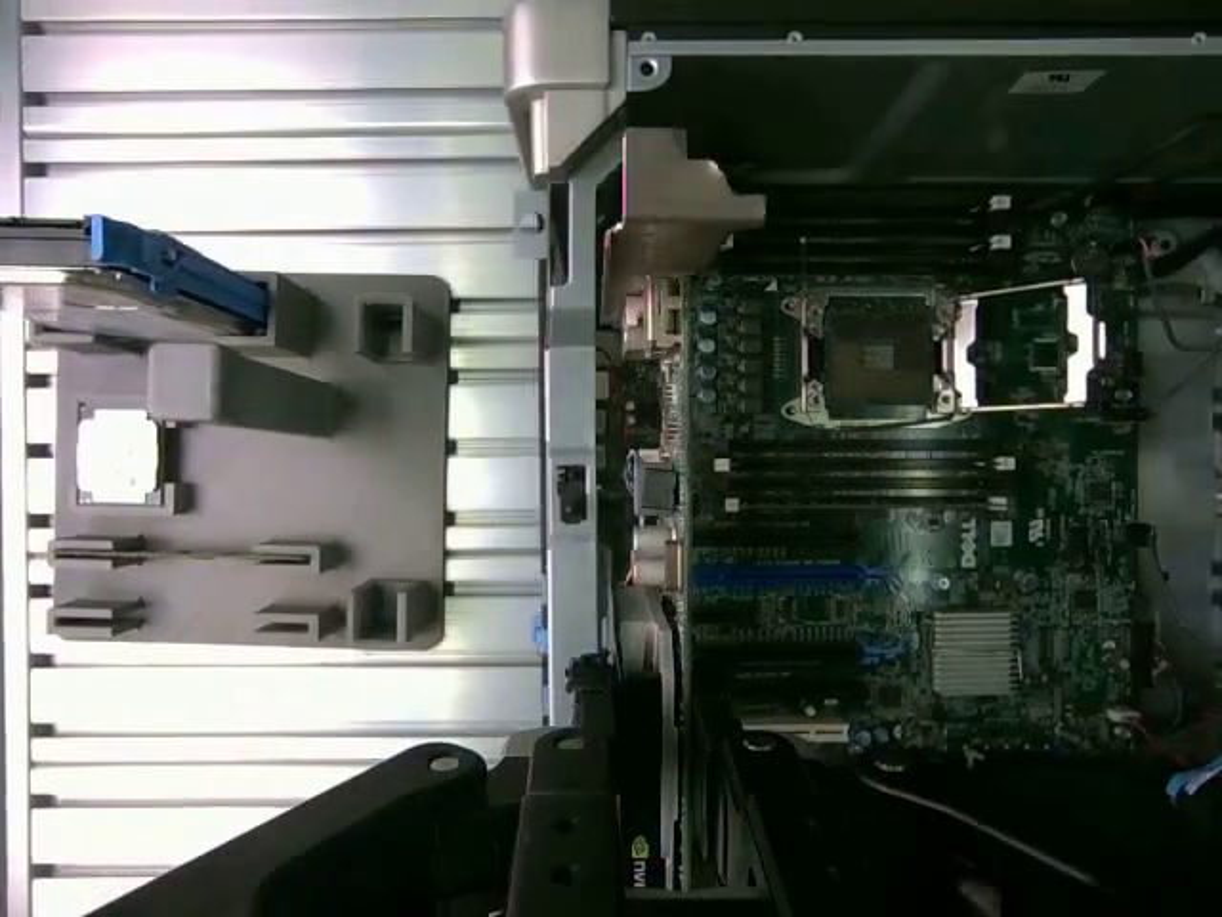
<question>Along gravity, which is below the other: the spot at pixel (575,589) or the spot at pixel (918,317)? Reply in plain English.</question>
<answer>The spot at pixel (918,317) is lower.</answer>
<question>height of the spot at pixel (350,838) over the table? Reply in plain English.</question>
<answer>It's 33.8 cm up.</answer>
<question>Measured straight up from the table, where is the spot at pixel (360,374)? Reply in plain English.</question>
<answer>Its height is 0.0 cm.</answer>
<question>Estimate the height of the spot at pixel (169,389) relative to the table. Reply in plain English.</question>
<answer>Its height is 14.4 cm.</answer>
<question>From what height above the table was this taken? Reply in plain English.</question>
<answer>It's 42.1 cm up.</answer>
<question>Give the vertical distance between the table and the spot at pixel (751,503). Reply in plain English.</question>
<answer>Its height is 2.0 cm.</answer>
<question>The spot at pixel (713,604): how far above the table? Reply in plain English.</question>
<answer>It's 1.6 cm up.</answer>
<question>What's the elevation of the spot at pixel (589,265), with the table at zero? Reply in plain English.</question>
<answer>It's 15.1 cm up.</answer>
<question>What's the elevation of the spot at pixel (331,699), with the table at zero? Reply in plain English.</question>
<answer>Its height is 0.0 cm.</answer>
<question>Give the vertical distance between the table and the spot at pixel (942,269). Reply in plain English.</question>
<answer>Its height is 1.8 cm.</answer>
